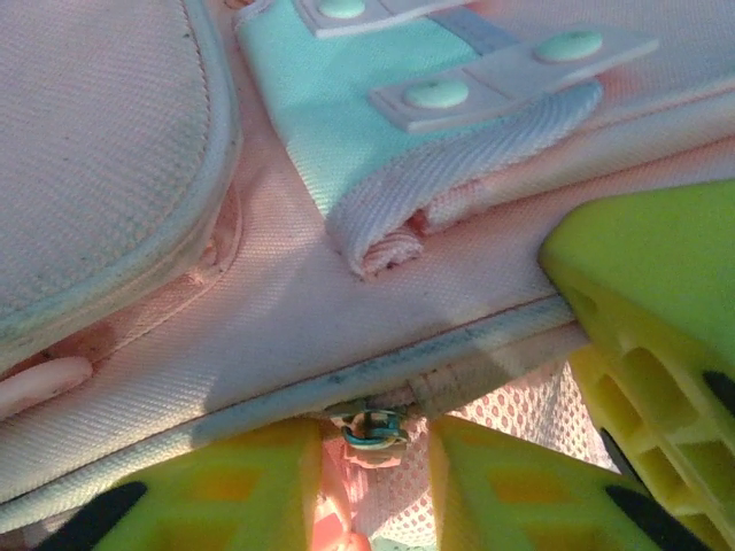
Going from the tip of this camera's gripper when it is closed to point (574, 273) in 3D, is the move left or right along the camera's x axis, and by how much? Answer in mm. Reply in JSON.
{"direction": "right", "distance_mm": 31}

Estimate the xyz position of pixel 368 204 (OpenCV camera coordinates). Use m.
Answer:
(0.000, -0.012, 0.079)

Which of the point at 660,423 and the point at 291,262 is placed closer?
the point at 660,423

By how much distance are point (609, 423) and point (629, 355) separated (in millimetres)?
24

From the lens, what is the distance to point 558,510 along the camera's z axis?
58mm

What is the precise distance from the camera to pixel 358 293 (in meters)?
0.08

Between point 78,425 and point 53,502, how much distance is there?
0.01 metres

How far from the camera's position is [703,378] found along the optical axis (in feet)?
0.16

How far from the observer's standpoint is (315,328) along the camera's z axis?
81mm

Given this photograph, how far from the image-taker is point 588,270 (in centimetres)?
6.7

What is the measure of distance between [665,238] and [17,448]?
0.11 m

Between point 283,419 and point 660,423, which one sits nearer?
point 660,423

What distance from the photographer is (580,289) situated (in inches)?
2.71

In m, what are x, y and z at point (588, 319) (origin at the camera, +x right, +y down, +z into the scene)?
(0.035, 0.007, 0.070)

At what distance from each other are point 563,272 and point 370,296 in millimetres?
33

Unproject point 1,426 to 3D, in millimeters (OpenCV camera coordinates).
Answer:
(-68, 28, 83)

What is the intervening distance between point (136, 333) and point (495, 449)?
0.07 meters

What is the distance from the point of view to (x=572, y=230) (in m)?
0.08

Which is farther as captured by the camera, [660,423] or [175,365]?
[175,365]

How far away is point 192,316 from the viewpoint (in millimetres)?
88

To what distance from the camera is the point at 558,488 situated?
0.209ft

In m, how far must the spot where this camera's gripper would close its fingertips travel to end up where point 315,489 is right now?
0.01

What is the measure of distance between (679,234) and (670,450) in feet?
0.10

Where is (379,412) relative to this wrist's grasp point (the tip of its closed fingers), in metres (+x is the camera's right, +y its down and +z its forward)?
(0.001, -0.009, -0.011)
